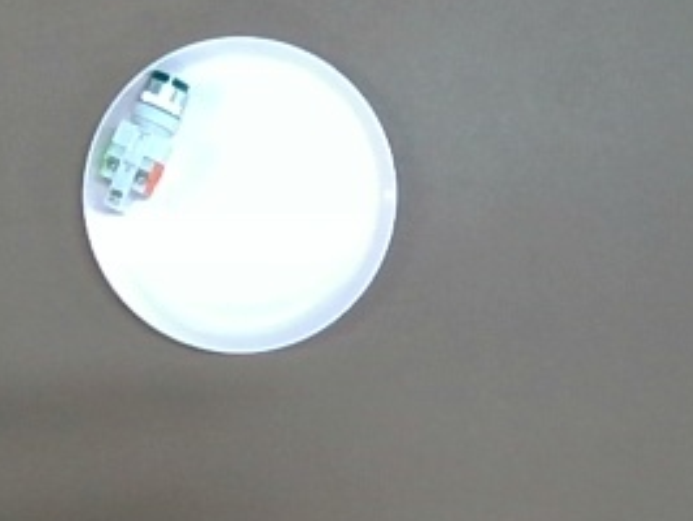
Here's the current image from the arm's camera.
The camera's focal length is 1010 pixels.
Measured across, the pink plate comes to 0.186 m.
